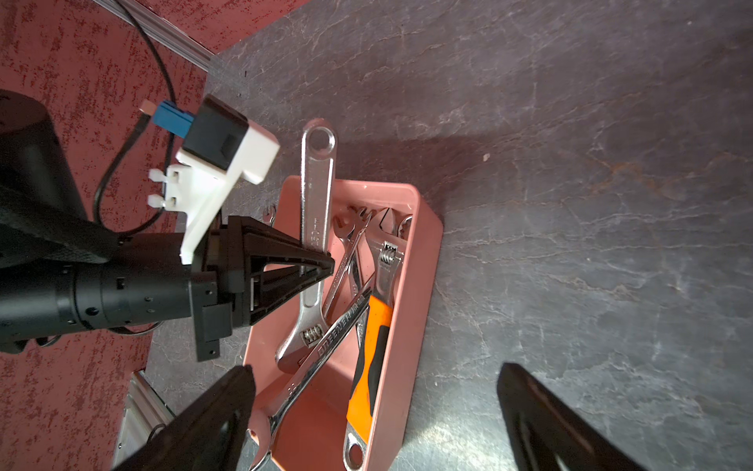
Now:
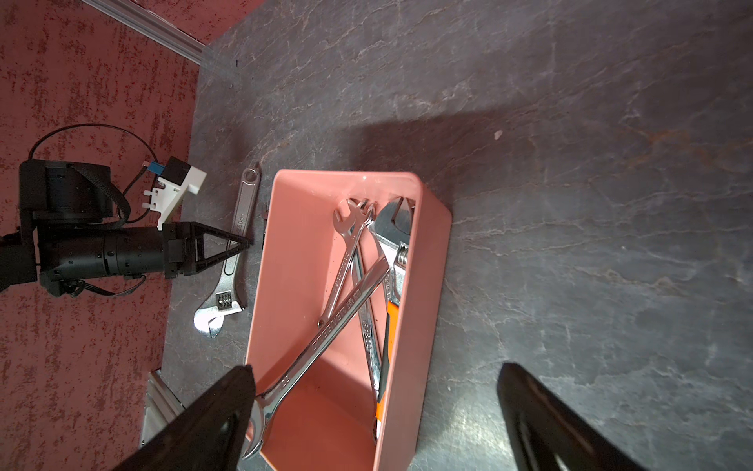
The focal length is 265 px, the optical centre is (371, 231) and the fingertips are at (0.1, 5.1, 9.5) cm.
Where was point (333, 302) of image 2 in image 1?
[329, 302]
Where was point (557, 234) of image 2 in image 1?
[534, 246]
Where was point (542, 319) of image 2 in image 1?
[520, 320]
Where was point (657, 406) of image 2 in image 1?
[613, 396]
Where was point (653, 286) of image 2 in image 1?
[612, 293]
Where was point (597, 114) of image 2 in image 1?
[569, 145]
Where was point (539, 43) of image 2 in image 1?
[523, 82]
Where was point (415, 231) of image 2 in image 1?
[412, 239]
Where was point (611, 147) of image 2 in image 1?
[580, 174]
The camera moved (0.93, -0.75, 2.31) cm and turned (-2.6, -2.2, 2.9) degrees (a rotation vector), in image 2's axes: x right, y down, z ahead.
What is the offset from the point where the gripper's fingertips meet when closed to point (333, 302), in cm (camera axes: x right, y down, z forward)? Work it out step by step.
Same point in image 1: (329, 302)
Lens distortion: small
With the camera's turn undone = (329, 302) rotated by (2.6, 2.2, -2.9) degrees = (343, 291)
Disparity in y = 291 - 302 = -11 px
Pixels from centre = 291 - 231 = 60 px
Depth = (focal length * move down - pixels from centre * move ahead) / disparity = (265 * (-0.75) - 60 * 2.31) / (-11) = (-198.75 - 138.6) / (-11) = -337.35 / (-11) = 30.7 cm
Right of the camera ≈ -4.4 cm
Down from the camera ≈ 7.7 cm
Offset = (right, down, depth) - fingertips = (-4.4, 7.7, 30.7) - (0.1, 5.1, 9.5) = (-4.5, 2.6, 21.2) cm
If I closed now, would that point be between the fingertips? no
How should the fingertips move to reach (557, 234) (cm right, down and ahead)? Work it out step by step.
Same point in image 1: (534, 246)
Lens distortion: small
With the camera's turn undone = (534, 246) rotated by (2.6, 2.2, -2.9) degrees = (548, 225)
Disparity in x = 548 - 557 = -9 px, too small to triangulate
Depth ≈ 19.1 cm
Right of the camera = (x - centre x) * depth / focal length = (557 - 371) * 19.1 / 265 = 13.4 cm
Down from the camera = (y - centre y) * depth / focal length = (234 - 231) * 19.1 / 265 = 0.2 cm
Offset = (right, down, depth) - fingertips = (13.4, 0.2, 19.1) - (0.1, 5.1, 9.5) = (13.3, -4.9, 9.6) cm
If I closed now, would that point be between the fingertips? no
